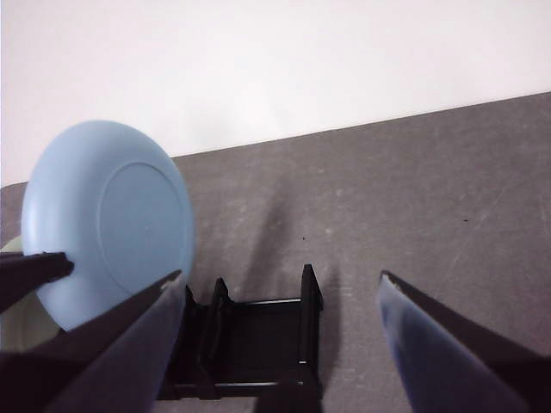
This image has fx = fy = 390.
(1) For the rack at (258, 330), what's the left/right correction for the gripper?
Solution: Left: 2.9 cm
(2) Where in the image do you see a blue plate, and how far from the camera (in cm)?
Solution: (108, 216), 29.9 cm
